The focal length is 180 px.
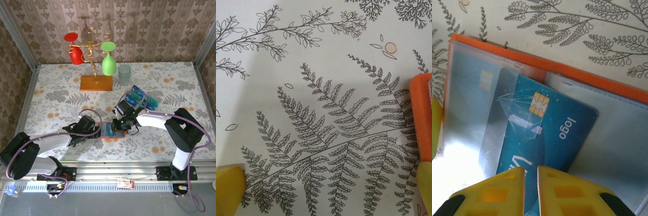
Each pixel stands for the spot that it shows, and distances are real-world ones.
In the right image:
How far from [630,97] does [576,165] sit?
0.146 ft

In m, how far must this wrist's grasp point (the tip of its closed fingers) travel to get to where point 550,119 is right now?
0.03

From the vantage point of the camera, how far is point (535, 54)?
0.10 metres

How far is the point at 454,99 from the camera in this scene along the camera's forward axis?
126mm

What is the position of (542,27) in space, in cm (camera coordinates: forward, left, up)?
(9.3, -0.1, 4.3)

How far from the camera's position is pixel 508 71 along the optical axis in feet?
0.33

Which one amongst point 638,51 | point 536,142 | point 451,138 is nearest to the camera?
point 638,51

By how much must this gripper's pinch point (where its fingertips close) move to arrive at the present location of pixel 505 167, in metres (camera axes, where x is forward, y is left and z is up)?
(0.023, 0.018, -0.004)

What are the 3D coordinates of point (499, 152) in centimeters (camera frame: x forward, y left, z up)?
(11.7, 2.7, -3.0)

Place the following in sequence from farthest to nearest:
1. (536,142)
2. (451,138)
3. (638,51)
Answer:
1. (451,138)
2. (536,142)
3. (638,51)

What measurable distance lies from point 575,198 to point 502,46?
89mm

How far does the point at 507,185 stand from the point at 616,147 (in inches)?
2.09

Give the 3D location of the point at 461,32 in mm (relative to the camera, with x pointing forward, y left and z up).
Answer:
(118, 55, 53)

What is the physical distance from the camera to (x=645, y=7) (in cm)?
7.3

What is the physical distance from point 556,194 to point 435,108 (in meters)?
0.10

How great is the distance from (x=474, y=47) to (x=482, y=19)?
19 millimetres

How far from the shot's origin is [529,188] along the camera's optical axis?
111 millimetres

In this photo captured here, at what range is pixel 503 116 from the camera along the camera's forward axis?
0.356ft

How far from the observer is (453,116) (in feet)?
0.43

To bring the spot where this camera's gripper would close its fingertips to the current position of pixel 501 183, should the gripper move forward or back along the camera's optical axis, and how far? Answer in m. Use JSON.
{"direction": "back", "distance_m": 0.022}

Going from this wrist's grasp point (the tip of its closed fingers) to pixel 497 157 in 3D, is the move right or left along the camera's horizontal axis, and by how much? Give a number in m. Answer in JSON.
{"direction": "left", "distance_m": 0.025}

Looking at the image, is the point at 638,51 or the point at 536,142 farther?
the point at 536,142

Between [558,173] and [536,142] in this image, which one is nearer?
[558,173]

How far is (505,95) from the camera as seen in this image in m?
0.10

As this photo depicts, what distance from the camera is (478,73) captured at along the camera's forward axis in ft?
0.36

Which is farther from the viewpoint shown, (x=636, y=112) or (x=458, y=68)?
(x=458, y=68)

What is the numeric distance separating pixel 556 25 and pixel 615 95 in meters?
0.04
